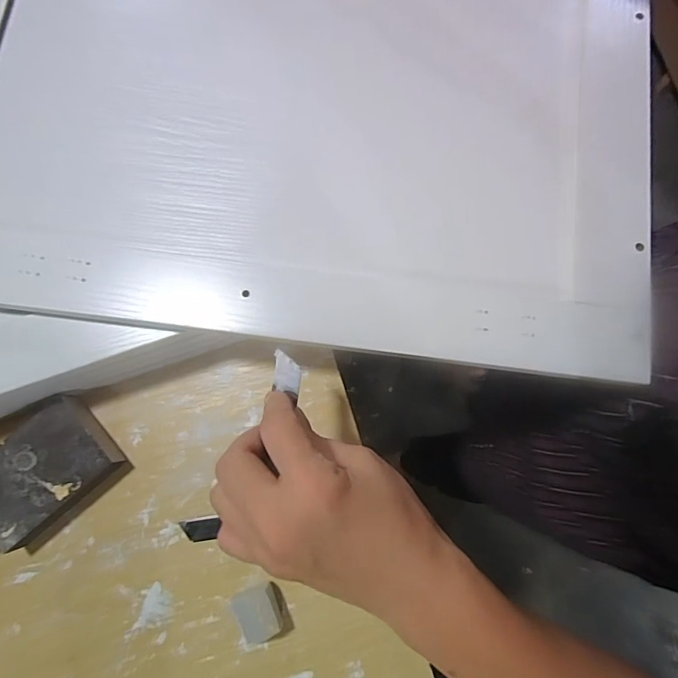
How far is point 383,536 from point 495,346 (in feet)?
0.489

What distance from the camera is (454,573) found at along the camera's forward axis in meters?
0.200

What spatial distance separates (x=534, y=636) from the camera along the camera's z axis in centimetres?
20.3

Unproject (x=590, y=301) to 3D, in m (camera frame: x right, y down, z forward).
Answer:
(0.169, -0.025, 0.286)

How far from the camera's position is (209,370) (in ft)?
1.178

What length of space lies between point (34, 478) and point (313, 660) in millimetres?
247

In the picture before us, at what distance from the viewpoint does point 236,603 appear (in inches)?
12.21

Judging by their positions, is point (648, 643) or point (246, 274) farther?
point (648, 643)

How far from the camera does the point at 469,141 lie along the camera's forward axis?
336mm

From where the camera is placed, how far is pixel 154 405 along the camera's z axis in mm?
353

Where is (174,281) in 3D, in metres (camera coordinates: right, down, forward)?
(-0.110, -0.039, 0.291)

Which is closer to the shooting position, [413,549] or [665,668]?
[413,549]

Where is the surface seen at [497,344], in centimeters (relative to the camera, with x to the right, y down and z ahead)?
(10.5, 0.4, 28.3)

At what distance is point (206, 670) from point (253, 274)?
293 mm

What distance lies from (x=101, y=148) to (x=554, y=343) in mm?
343

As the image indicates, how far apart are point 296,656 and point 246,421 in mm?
178

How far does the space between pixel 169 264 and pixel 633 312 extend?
309 mm

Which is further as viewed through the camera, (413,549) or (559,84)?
(559,84)

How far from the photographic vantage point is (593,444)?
0.390 meters

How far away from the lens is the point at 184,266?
29.3 centimetres

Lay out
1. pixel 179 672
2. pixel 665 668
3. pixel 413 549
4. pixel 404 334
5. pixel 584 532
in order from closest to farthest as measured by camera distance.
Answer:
pixel 413 549 → pixel 404 334 → pixel 179 672 → pixel 584 532 → pixel 665 668

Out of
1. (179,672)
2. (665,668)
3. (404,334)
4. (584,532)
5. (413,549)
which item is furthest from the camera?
(665,668)

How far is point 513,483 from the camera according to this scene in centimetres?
56.4
